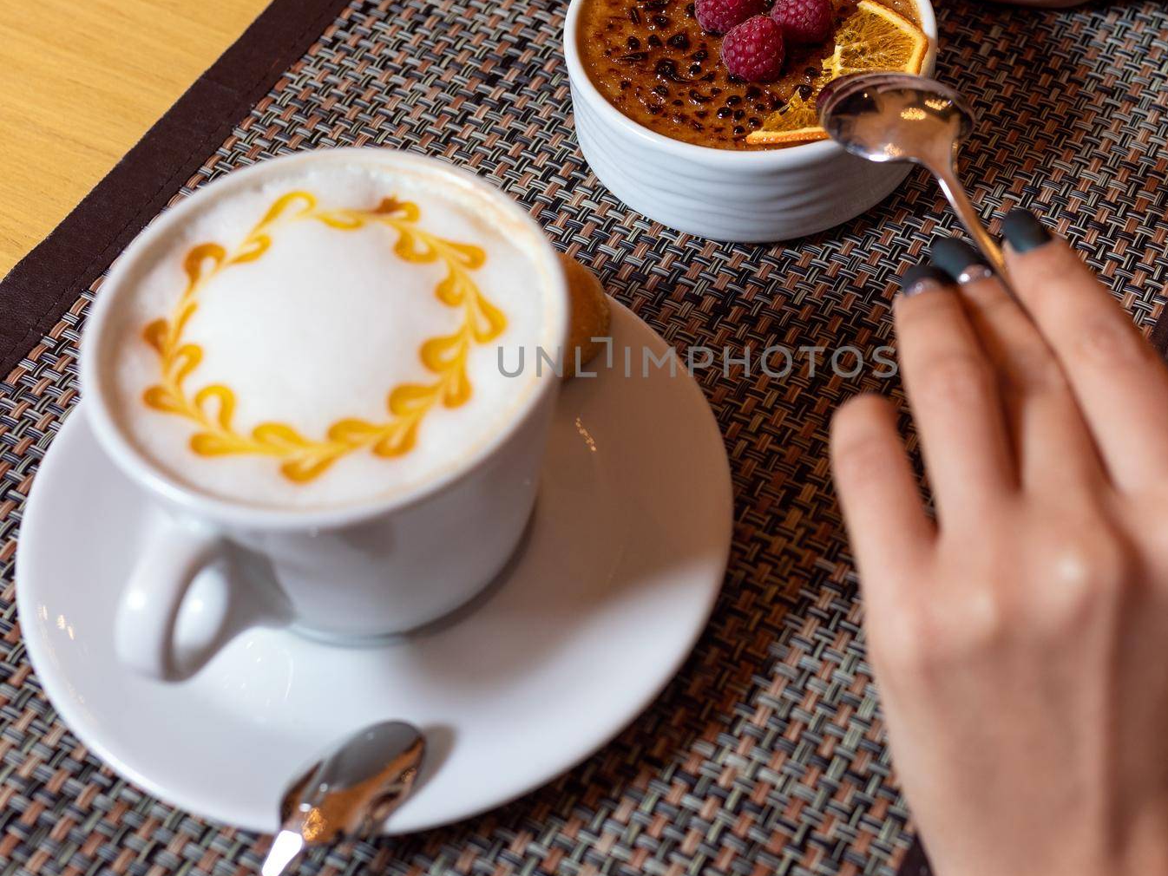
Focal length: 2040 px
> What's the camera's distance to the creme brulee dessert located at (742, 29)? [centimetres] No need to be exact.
About 54 cm.
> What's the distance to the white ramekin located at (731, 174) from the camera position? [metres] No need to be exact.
Estimated at 0.52 m.
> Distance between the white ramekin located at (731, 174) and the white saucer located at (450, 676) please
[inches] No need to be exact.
Looks like 6 in.
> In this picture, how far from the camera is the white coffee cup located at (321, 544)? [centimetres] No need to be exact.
I'd say 41 cm.
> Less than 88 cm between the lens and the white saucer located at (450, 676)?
yes
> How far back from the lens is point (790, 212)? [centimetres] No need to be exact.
Estimated at 53 cm.
